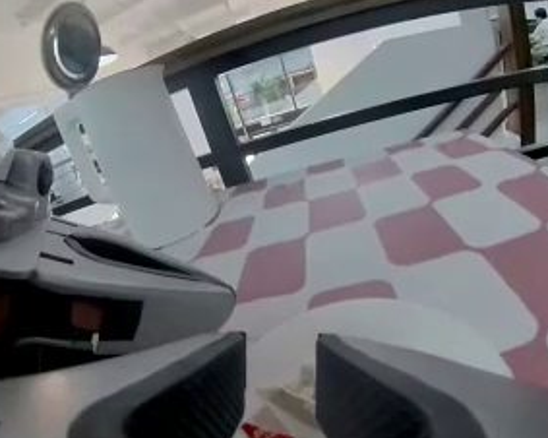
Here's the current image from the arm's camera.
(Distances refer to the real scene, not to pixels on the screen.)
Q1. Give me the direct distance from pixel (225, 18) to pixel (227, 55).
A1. 644.1 centimeters.

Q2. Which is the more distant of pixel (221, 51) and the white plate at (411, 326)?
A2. Pixel (221, 51).

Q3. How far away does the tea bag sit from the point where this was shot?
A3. 12.6 centimeters.

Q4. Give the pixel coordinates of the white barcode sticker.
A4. There isn't a white barcode sticker in this view.

